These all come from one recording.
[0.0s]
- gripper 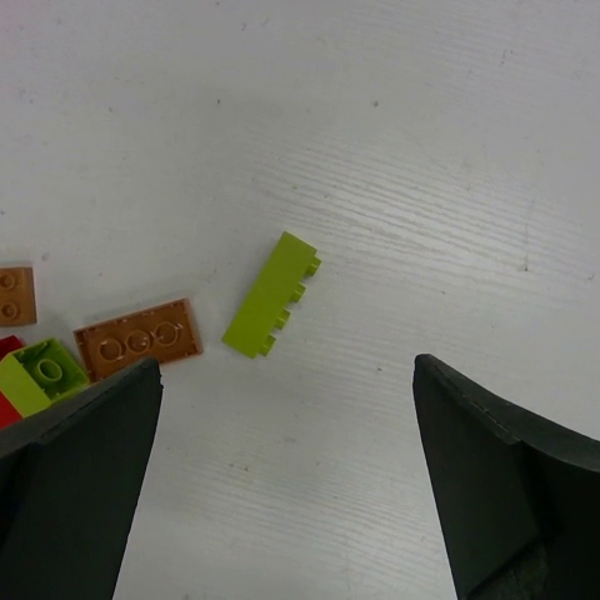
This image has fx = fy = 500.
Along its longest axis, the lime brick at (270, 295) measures 0.06 meters.
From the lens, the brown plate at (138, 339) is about 0.27 meters away.
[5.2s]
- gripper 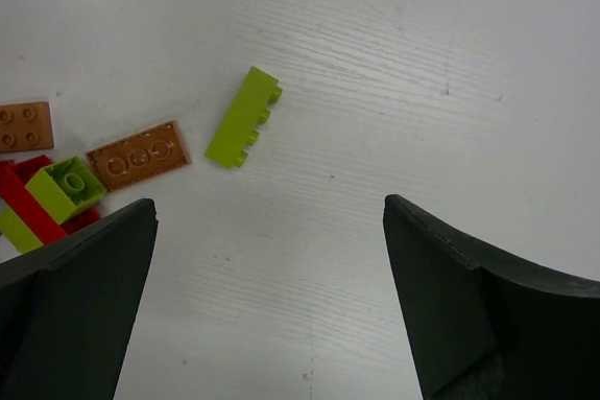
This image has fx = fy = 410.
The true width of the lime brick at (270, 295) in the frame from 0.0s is 0.02 meters.
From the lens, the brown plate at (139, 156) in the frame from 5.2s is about 0.28 meters away.
